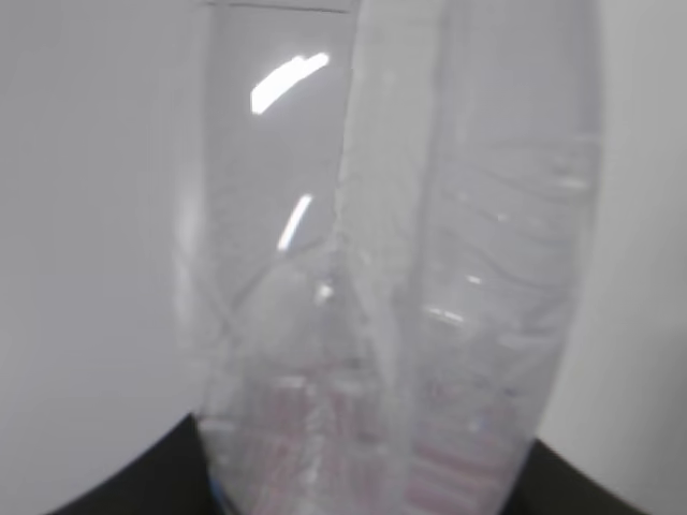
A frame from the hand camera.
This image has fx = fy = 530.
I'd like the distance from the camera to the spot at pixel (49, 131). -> I'd estimate 0.263 meters.
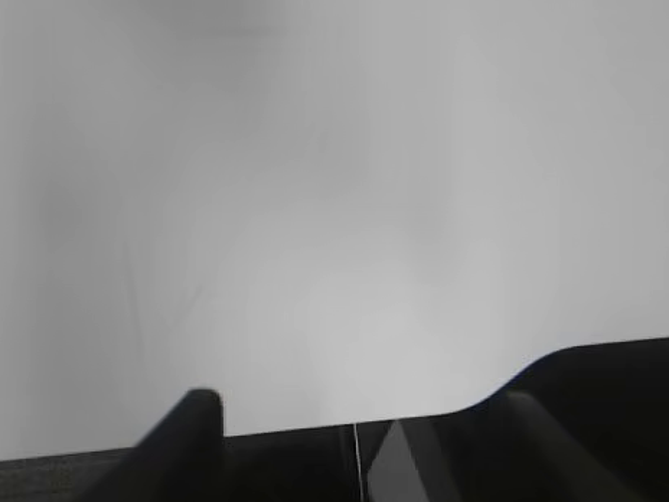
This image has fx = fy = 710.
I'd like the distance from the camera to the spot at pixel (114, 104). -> I'd estimate 0.304 meters.
